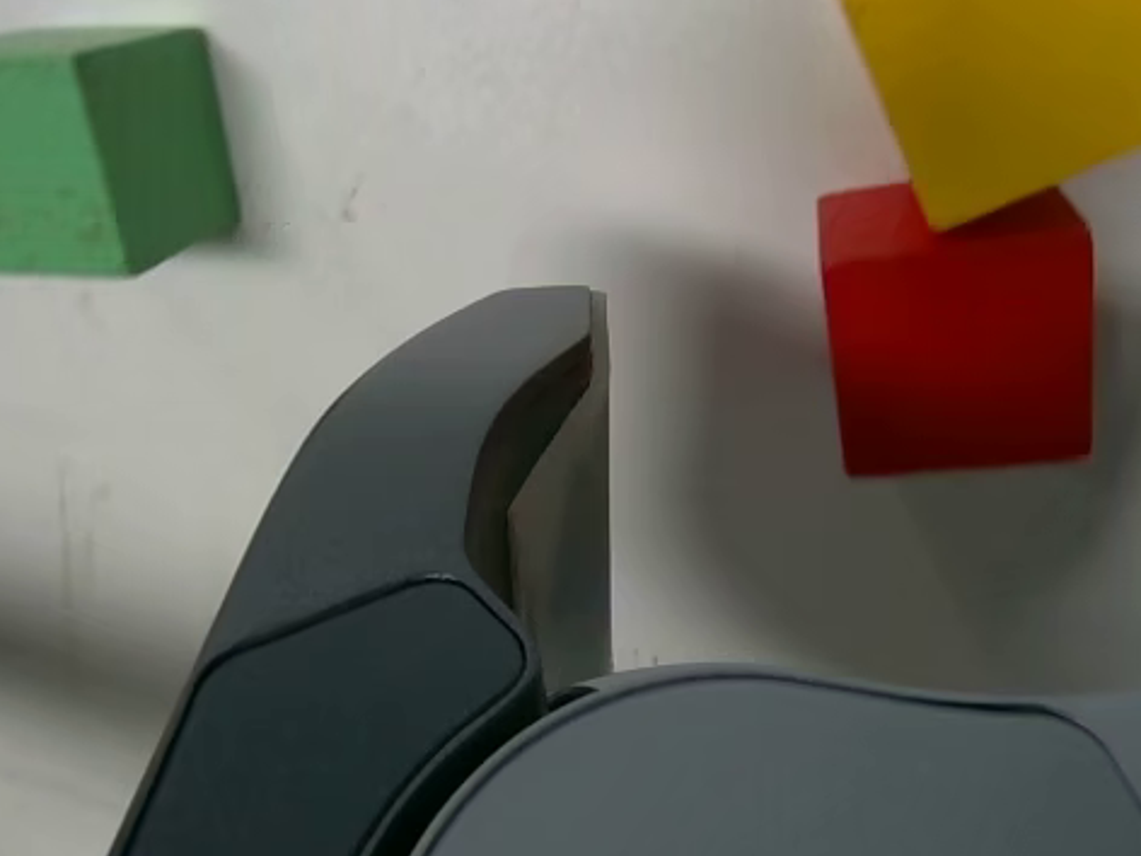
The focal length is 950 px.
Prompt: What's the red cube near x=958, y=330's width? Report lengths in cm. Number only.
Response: 3.9

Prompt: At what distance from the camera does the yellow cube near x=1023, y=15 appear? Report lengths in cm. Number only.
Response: 12.5

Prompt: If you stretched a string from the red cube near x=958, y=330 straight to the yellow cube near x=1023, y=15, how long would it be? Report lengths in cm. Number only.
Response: 4.5

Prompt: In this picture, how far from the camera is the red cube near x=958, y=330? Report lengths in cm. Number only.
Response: 14.6

